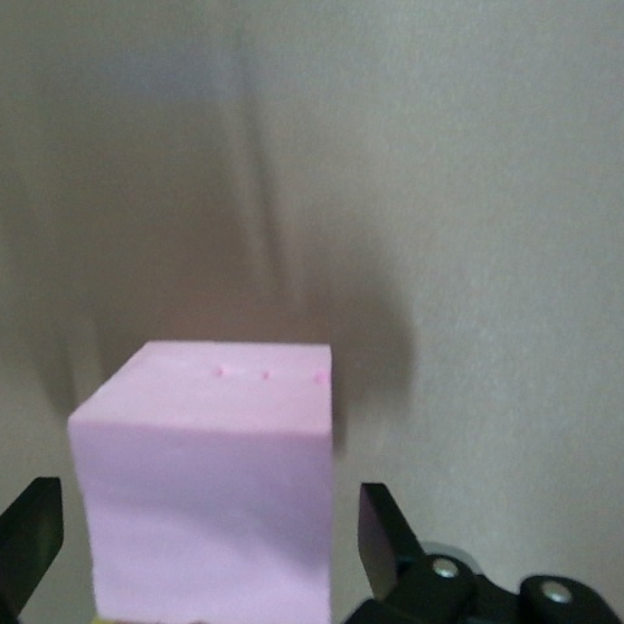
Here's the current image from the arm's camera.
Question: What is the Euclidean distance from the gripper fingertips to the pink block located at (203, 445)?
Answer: 6.4 centimeters

